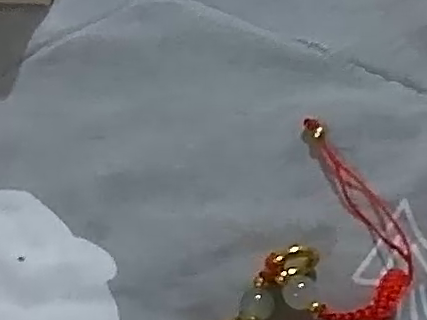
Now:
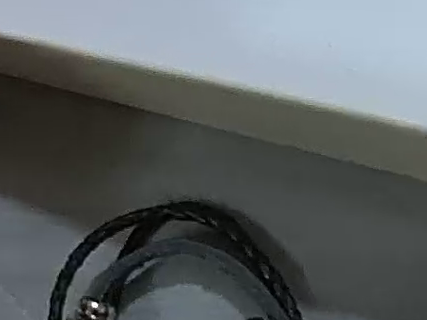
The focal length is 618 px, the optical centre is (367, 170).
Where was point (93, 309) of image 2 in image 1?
out of view
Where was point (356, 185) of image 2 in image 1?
out of view
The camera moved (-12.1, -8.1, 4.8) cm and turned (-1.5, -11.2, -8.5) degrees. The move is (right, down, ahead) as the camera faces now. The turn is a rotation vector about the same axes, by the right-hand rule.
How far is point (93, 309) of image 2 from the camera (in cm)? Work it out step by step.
Match in image 1: out of view, so can't triangulate
Estimated depth ≈ 12.1 cm
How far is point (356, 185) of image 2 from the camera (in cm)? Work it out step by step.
Match in image 1: out of view, so can't triangulate
Estimated depth ≈ 13.6 cm
